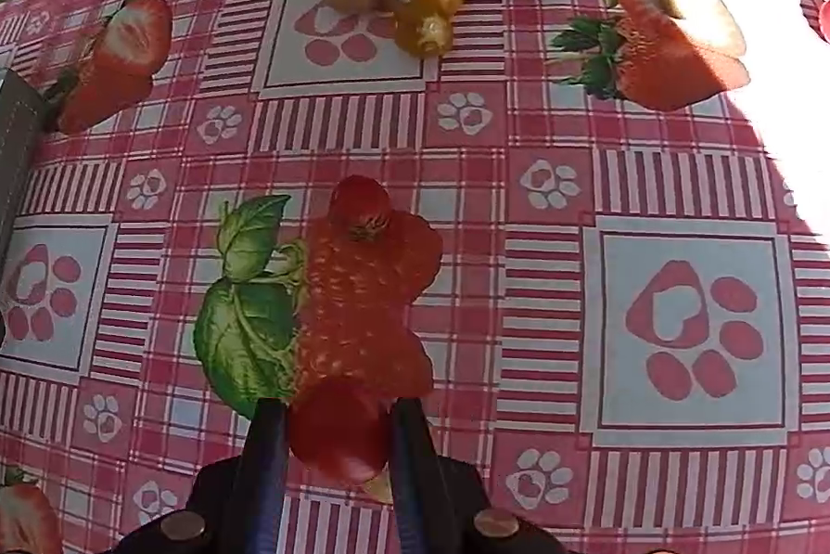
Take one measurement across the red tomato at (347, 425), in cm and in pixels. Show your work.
Real size ≈ 2.0 cm
Endpoints: (307, 466), (375, 398)
Apparent size = √((375 − 307)² + (466 − 398)²) = 96 px
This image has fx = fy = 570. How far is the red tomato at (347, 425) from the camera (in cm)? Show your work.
Distance from the camera = focal length × real size / apparent size = 570 × 2.0 / 96 = 11.9 cm
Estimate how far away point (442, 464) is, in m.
0.092
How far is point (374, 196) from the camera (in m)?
0.179
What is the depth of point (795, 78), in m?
0.158
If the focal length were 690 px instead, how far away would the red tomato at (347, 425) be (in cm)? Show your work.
Distance from the camera = focal length × real size / apparent size = 690 × 2.0 / 96 = 14.4 cm
